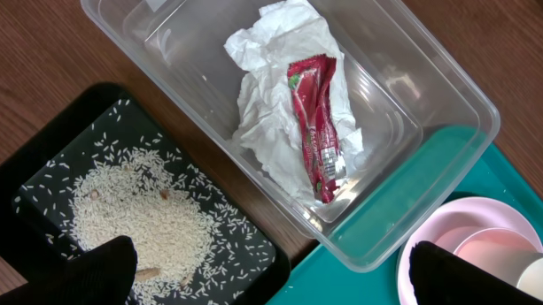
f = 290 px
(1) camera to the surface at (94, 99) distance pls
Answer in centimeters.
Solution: 29.5 cm
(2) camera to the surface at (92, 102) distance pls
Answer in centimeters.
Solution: 29.6 cm
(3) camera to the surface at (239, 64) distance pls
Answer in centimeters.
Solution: 30.4 cm
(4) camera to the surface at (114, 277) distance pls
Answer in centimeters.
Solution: 8.4 cm
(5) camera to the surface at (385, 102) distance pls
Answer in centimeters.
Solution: 33.4 cm
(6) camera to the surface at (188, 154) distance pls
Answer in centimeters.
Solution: 31.6 cm
